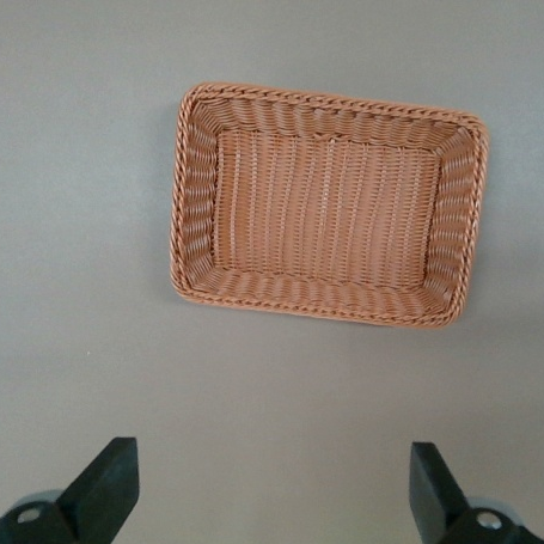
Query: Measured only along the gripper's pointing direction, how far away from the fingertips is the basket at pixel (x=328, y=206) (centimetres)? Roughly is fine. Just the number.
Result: 37
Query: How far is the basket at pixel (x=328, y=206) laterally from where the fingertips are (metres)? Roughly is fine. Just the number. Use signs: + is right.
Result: 0.04
